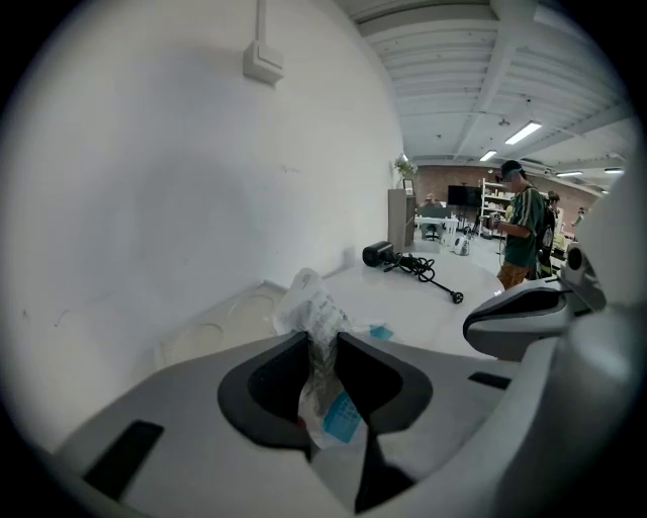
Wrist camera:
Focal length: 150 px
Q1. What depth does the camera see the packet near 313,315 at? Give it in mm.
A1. Approximately 104 mm.

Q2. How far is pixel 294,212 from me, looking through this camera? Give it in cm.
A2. About 36.8 cm from the camera.

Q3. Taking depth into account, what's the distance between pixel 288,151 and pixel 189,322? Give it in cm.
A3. Straight line: 41.1 cm.

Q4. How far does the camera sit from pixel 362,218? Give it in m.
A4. Maybe 0.688 m.

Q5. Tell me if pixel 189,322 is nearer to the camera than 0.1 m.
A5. nope

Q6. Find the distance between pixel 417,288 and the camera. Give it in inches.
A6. I'd estimate 14.2 in.

